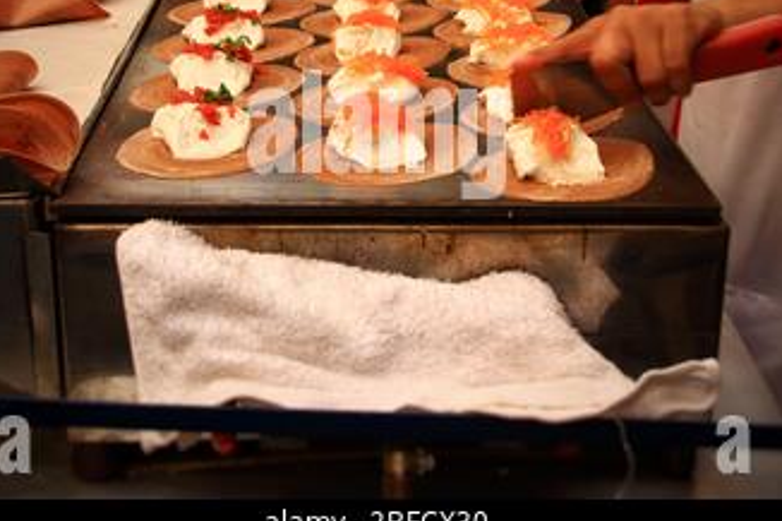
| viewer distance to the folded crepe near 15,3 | 1368 millimeters |
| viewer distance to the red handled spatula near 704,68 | 948 millimeters |
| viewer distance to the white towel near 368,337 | 933 millimeters |
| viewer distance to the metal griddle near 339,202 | 989 millimeters |
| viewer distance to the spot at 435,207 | 988 millimeters |
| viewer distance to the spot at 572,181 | 1029 millimeters |
